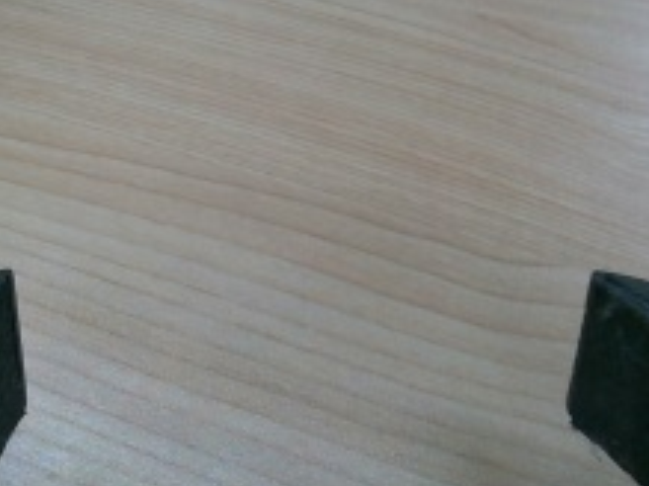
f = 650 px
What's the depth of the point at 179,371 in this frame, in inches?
~5 in.
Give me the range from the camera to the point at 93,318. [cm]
~13 cm.
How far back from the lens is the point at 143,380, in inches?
~5 in.
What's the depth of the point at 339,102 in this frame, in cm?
~18 cm.
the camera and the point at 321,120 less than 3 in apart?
No.
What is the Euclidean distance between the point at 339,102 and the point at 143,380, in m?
~0.10 m.
